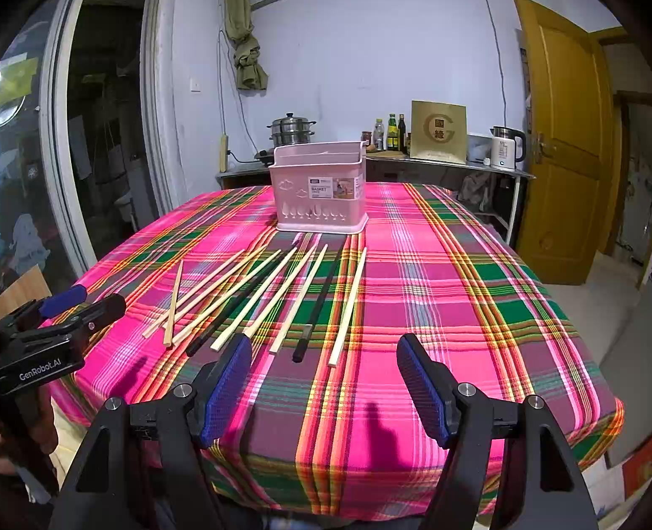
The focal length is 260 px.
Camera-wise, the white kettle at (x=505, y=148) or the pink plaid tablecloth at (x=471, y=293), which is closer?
the pink plaid tablecloth
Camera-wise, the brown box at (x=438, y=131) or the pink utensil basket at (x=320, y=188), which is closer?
the pink utensil basket
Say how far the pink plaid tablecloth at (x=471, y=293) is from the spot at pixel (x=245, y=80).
192.3 centimetres
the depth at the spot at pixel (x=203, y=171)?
130.9 centimetres
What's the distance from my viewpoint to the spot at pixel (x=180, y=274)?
31.6 centimetres
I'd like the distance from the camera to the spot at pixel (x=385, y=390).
16.1 centimetres
